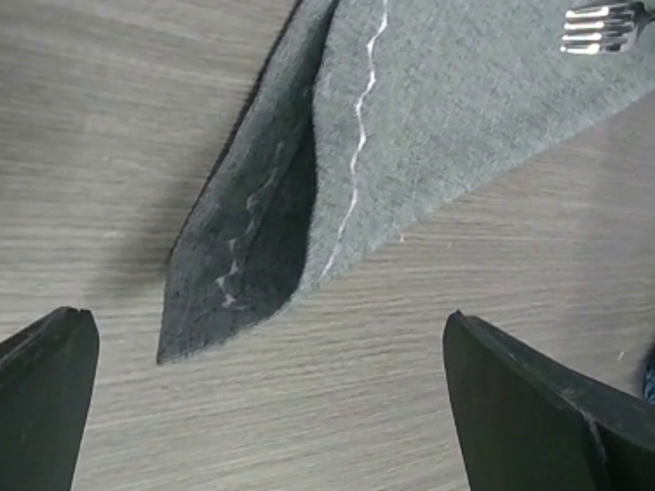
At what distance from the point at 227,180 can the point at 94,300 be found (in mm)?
57

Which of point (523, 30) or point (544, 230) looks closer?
point (523, 30)

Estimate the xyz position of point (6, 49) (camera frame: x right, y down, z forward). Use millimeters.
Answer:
(-81, -50, 167)

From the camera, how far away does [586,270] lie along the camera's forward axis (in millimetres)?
422

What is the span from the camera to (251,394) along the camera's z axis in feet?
0.870

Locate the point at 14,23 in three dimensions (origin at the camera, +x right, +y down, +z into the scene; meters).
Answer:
(-0.079, -0.056, 0.166)

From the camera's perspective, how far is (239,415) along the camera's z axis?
10.37 inches

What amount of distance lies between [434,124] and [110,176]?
0.141 m

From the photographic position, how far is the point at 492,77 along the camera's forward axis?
0.989 ft

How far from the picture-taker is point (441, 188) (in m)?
0.285

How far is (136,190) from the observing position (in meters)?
0.204

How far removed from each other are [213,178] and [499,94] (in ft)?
0.490

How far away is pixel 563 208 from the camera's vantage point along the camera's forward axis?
0.378 meters

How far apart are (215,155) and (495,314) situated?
0.203 metres

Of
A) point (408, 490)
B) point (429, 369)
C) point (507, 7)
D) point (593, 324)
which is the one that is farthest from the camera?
point (593, 324)

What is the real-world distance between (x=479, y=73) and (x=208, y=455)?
0.192 m

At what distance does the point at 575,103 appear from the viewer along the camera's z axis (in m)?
0.346

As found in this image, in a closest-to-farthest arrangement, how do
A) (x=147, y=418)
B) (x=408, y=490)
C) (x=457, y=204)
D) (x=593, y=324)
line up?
(x=147, y=418), (x=457, y=204), (x=408, y=490), (x=593, y=324)

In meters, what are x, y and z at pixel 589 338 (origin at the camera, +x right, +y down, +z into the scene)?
(0.171, 0.061, 0.457)

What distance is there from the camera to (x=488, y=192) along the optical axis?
328 mm

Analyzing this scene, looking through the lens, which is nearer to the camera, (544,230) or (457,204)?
(457,204)

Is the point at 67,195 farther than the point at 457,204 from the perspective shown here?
No
